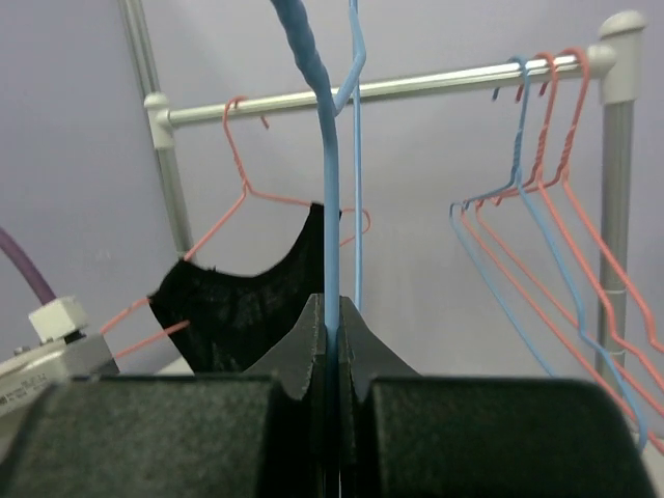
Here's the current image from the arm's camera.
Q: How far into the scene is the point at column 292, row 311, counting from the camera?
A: Looks like 51.8cm.
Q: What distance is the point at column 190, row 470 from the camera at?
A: Close to 2.9cm.
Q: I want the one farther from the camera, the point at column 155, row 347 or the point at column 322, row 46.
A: My answer is the point at column 155, row 347.
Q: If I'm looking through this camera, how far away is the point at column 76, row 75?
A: Maybe 74.3cm.
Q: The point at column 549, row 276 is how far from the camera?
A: About 59.1cm.
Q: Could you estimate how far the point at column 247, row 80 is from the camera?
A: It's roughly 75.1cm from the lens.
